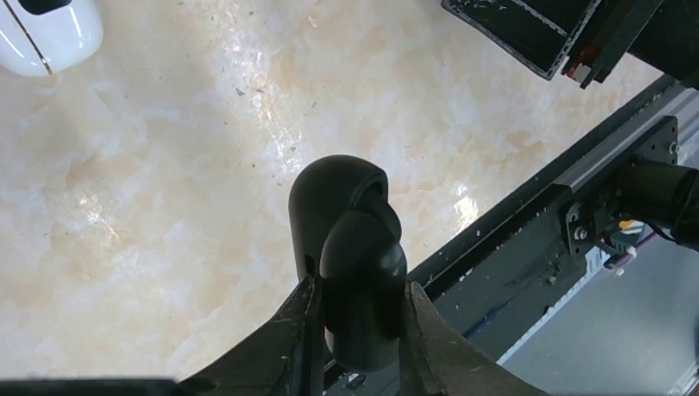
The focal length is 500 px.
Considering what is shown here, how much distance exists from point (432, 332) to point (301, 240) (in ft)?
0.175

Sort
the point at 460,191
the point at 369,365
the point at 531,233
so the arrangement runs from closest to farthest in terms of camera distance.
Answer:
1. the point at 369,365
2. the point at 460,191
3. the point at 531,233

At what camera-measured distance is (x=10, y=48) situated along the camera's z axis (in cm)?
19.6

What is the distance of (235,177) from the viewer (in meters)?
0.283

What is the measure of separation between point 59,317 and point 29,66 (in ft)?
0.403

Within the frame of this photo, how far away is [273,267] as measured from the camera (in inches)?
12.25

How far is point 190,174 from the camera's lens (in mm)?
268

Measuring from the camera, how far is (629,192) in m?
0.488

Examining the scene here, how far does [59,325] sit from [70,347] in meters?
0.014

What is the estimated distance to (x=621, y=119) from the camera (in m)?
0.492

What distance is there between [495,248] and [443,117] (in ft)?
0.446

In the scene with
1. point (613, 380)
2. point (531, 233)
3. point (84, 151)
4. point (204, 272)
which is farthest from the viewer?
point (613, 380)

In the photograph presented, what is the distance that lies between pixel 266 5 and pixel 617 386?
0.669 meters

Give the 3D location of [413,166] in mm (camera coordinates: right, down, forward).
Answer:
(46, -22, 354)

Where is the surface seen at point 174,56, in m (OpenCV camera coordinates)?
(-0.086, -0.069, 0.250)

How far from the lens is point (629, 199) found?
1.603 ft

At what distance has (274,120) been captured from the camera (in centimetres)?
28.8

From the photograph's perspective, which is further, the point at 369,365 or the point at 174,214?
the point at 174,214

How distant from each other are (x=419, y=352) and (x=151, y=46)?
0.693 ft

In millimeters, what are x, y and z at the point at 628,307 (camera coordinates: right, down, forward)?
(351, 138, 608)

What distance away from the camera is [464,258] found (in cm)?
41.4

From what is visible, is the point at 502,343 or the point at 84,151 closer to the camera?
the point at 84,151

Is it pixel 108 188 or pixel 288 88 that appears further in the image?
pixel 288 88
